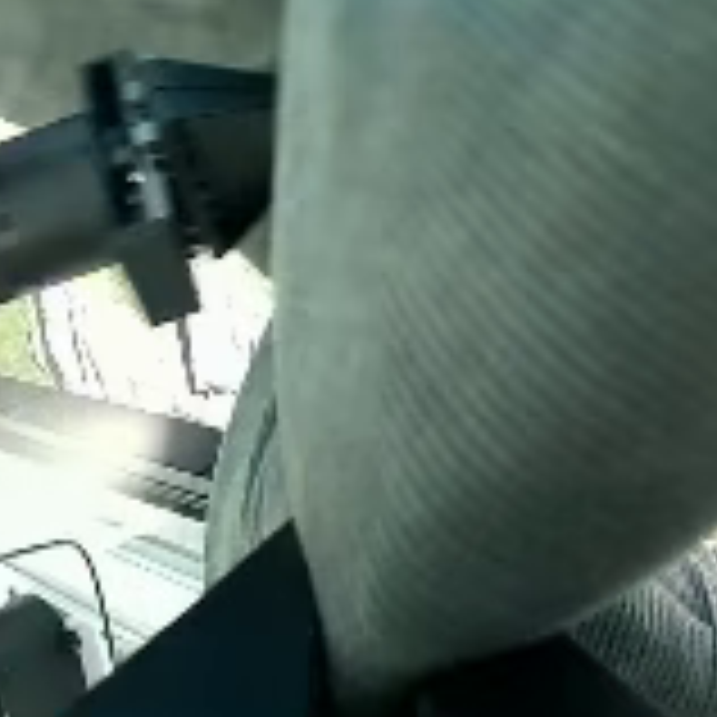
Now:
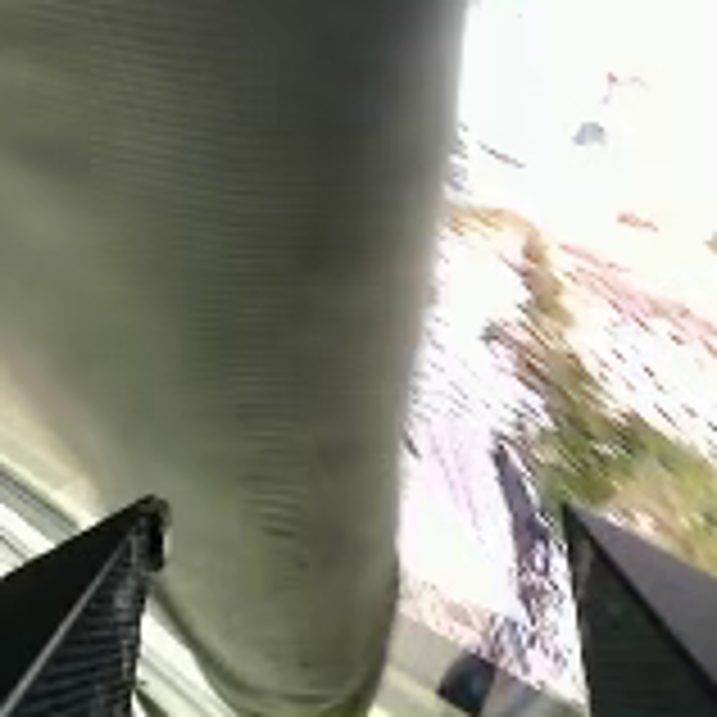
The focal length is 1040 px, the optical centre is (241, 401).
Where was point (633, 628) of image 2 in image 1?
on the gripper
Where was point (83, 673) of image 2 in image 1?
on the gripper
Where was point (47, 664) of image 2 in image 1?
on the gripper
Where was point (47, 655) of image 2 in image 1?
on the gripper
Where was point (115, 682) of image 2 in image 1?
on the gripper
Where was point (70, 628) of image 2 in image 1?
on the gripper
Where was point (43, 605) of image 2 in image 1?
on the gripper
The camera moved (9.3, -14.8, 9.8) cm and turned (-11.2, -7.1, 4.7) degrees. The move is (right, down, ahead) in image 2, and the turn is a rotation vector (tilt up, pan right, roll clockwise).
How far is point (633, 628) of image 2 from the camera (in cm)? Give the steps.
Match in image 1: it moves with the camera, so can't triangulate
Depth by eye ~ 13.5 cm
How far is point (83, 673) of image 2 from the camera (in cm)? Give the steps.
Match in image 1: it moves with the camera, so can't triangulate
Depth by eye ~ 13.4 cm
